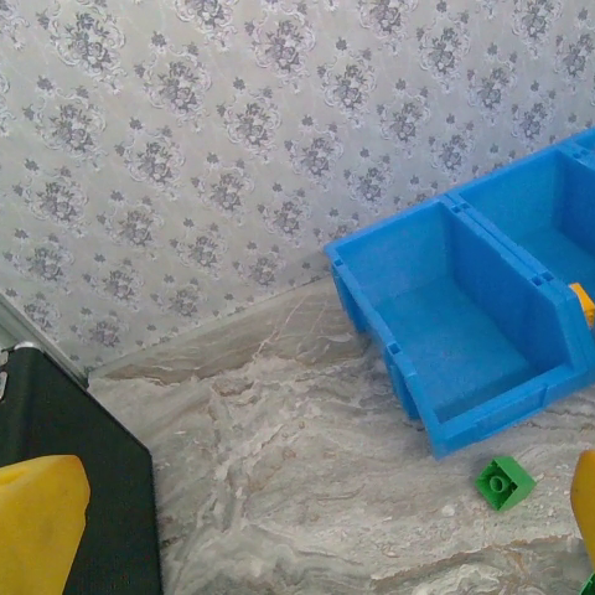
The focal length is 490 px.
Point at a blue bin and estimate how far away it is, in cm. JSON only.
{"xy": [455, 284], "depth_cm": 59.8}
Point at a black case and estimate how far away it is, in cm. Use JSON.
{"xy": [45, 414], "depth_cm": 36.4}
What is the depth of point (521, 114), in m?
0.627
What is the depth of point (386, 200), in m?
0.653
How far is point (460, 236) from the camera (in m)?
0.536
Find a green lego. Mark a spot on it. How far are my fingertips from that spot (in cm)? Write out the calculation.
Where the fingertips would meet: at (326, 481), depth ≈ 9.3 cm
Green lego: at (505, 482), depth ≈ 40.6 cm
Ahead = object depth − fingertip depth = 40.6 − 9.3 = 31.3 cm
Right of the fingertips ≈ 15.4 cm
Down from the fingertips ≈ 12.0 cm
Straight-line distance = √(ahead² + right² + down²) = √(31.3² + 15.4² + 12.0²) = 36.9 cm
